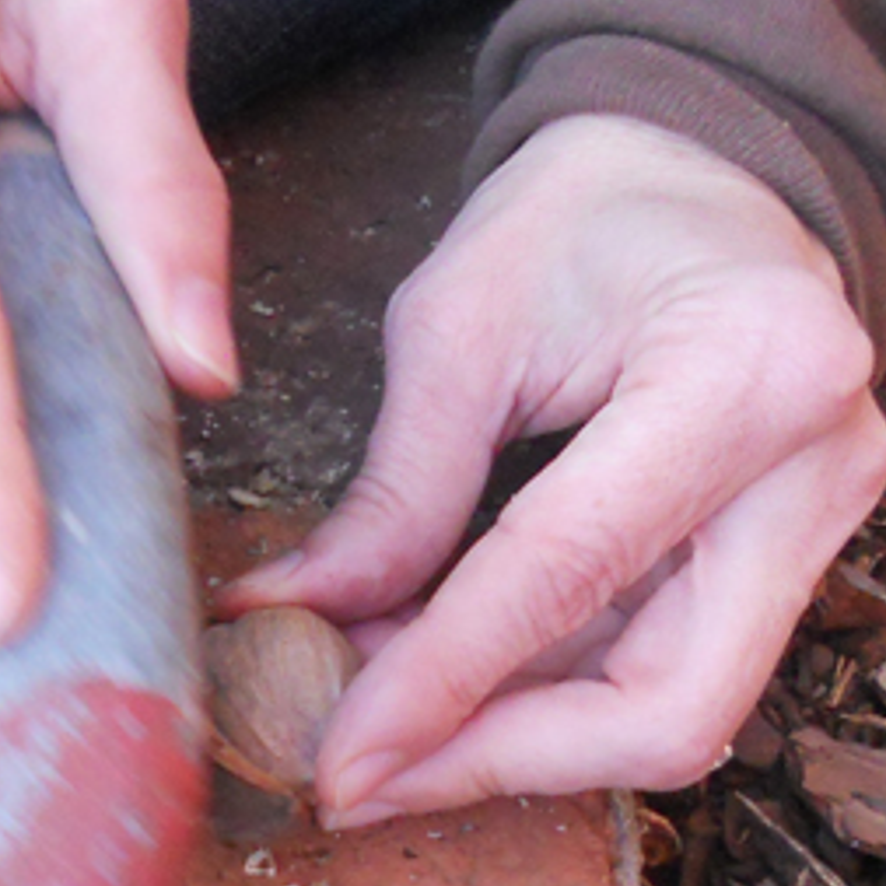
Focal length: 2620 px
The hickory nut at pixel x=274, y=695 appears at a camera distance of 398 mm.
